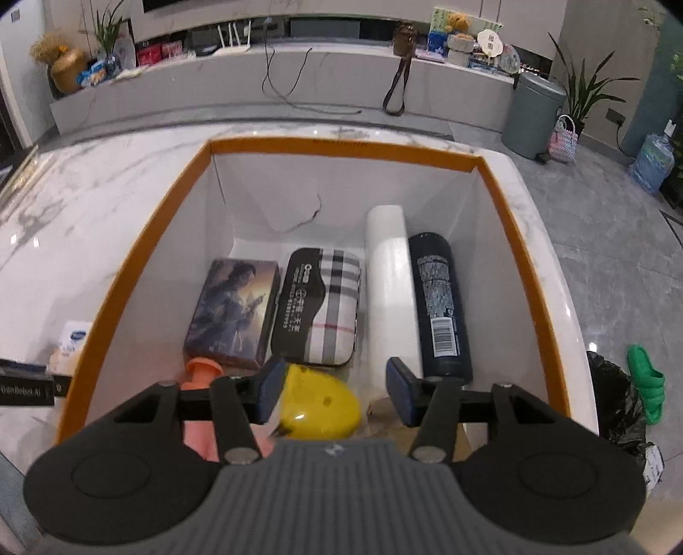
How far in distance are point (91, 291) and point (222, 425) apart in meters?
0.32

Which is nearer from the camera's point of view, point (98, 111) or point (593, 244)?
point (593, 244)

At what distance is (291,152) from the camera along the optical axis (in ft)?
0.74

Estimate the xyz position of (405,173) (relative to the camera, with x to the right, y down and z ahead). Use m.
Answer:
(0.053, -0.088, 0.234)

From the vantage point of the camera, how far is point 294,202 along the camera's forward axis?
264 millimetres

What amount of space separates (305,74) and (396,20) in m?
0.60

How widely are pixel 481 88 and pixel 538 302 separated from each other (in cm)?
162.2

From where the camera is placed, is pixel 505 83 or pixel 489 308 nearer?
pixel 489 308

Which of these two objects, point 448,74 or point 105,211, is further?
point 448,74

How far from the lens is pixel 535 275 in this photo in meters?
0.14

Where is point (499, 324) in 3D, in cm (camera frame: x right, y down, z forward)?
(9.8, 2.2, 17.5)

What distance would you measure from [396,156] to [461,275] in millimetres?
110

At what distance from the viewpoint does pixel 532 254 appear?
0.32 meters

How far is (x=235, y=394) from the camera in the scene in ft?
0.28

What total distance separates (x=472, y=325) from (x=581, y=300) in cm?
88.4

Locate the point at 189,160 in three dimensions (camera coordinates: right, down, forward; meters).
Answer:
(-0.219, -0.189, 0.415)

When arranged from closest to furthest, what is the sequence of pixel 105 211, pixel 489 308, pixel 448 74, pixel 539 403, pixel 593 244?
pixel 539 403
pixel 489 308
pixel 105 211
pixel 593 244
pixel 448 74

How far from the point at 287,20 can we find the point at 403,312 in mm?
1891

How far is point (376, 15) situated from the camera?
122.7 centimetres

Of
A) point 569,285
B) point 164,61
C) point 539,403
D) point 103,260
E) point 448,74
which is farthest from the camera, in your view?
point 164,61

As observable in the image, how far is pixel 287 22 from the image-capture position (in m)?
1.31

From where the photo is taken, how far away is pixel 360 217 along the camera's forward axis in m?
0.27

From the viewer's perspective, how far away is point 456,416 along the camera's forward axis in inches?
2.86
